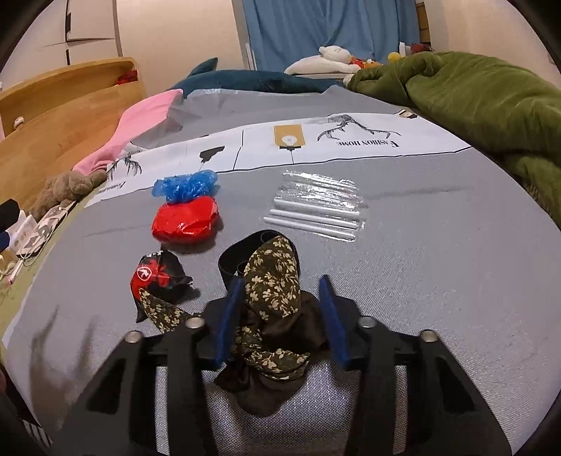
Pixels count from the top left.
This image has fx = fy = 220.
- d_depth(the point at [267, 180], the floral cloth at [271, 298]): 6.8 inches
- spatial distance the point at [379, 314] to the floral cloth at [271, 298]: 2.9 inches
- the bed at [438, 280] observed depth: 5.1 inches
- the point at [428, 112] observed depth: 17.8 inches
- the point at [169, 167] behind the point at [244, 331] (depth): 11.5 inches
